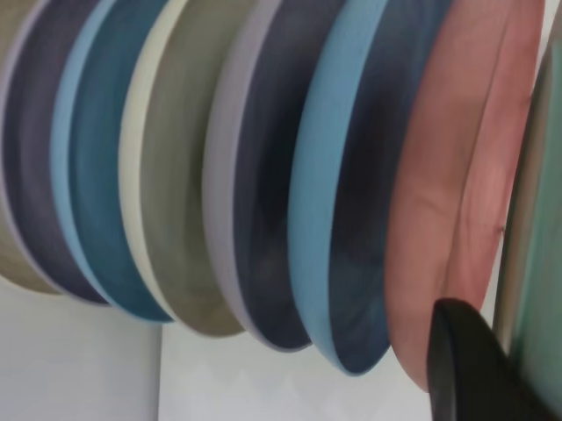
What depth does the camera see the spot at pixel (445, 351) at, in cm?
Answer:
about 11.0 centimetres
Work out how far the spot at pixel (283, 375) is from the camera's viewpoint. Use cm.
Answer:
about 42.3 centimetres
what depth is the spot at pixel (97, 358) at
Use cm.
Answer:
about 47.9 centimetres
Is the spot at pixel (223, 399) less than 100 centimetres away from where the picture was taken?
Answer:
yes
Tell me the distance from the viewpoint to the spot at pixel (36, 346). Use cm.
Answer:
about 44.5 centimetres
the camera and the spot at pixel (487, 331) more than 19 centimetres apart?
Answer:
no
